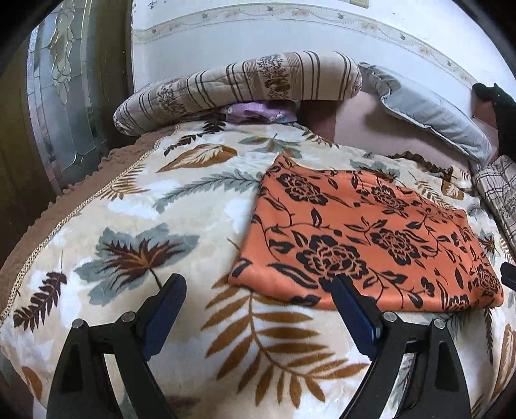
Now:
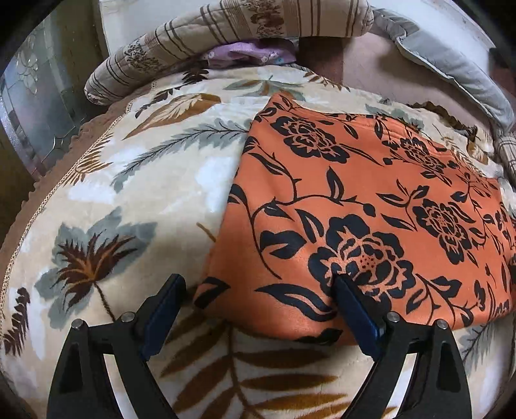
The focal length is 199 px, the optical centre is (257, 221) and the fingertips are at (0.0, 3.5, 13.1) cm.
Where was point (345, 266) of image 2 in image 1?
[322, 260]
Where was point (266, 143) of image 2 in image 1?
[273, 191]
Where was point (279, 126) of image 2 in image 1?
[282, 180]
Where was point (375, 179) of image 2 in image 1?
[345, 216]
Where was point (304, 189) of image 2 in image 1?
[296, 219]
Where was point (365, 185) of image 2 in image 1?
[337, 219]
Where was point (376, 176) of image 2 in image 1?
[346, 214]
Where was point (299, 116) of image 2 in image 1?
[295, 172]
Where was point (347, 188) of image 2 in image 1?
[324, 220]
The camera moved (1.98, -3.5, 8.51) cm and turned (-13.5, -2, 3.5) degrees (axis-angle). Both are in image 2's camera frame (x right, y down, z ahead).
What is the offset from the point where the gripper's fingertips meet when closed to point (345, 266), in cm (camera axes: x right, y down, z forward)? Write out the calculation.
Same point in image 1: (322, 260)
Lens distortion: small
Without the rotation = (322, 260) rotated by (13.5, 2, -3.5) degrees = (330, 209)
Disparity in y = 209 - 266 = -57 px
Pixels from centre = 209 - 221 = -12 px
Depth = (focal length * move down - pixels from centre * move ahead) / disparity = (199 * (-3.5) - (-12) * 8.51) / (-57) = (-696.5 - (-102.12)) / (-57) = -594.38 / (-57) = 10.4 cm
Right of the camera ≈ 5.1 cm
Down from the camera ≈ 2.6 cm
Offset = (right, down, depth) - fingertips = (5.1, 2.6, 10.4) - (0.0, 3.5, 13.1) = (5.1, -0.9, -2.7) cm
Between the fingers? no
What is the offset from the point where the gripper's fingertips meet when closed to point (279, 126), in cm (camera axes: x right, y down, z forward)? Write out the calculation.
Same point in image 1: (282, 180)
Lens distortion: small
Without the rotation = (282, 180) rotated by (13.5, 2, -3.5) degrees = (287, 125)
Disparity in x = 287 - 279 = 8 px, too small to triangulate
Depth by eye ≈ 18.0 cm
Right of the camera ≈ 2.2 cm
Down from the camera ≈ -9.5 cm
Offset = (right, down, depth) - fingertips = (2.2, -9.5, 18.0) - (0.0, 3.5, 13.1) = (2.2, -13.0, 4.9) cm
Between the fingers? no
